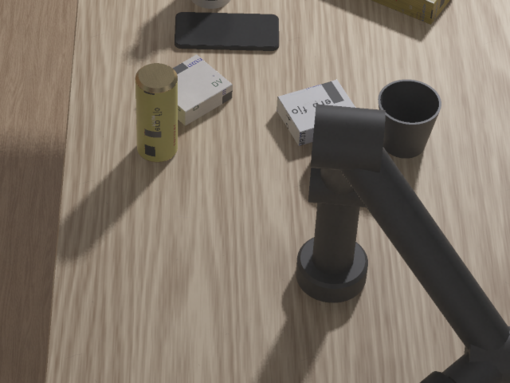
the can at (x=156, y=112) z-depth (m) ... 2.1
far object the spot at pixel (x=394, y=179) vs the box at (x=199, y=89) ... box at (x=199, y=89)
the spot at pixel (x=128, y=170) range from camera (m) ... 2.2
